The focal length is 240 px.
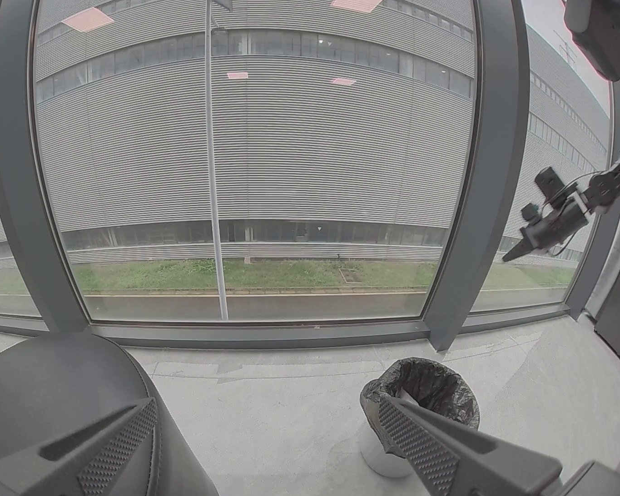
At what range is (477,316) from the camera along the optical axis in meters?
1.014

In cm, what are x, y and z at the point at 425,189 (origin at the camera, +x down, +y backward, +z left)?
(-19.6, -75.7, -38.2)

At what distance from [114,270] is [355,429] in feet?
3.000

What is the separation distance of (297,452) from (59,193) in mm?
1046

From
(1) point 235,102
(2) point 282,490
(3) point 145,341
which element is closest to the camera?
(2) point 282,490

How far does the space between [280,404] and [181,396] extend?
0.297m

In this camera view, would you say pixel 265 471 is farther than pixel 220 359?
No

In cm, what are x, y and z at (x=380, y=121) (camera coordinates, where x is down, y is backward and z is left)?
(-36.6, -65.1, -20.9)

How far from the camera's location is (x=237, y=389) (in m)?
0.594

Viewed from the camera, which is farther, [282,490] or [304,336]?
[304,336]

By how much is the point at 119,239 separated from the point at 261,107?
1.911 feet

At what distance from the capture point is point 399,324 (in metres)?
0.910

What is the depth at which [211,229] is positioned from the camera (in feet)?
2.178

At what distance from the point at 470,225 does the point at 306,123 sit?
0.608 m

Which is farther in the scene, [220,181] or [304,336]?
[304,336]

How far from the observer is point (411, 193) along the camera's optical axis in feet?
2.471

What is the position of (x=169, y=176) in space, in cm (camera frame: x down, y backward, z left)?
(-21.5, -58.2, 38.2)

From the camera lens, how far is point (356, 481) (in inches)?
15.58

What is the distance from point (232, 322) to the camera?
31.13 inches

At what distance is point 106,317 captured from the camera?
67.6 centimetres

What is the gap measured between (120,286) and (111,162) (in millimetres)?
429

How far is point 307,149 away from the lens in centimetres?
64.3

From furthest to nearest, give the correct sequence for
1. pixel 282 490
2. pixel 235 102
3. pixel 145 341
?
pixel 145 341, pixel 235 102, pixel 282 490
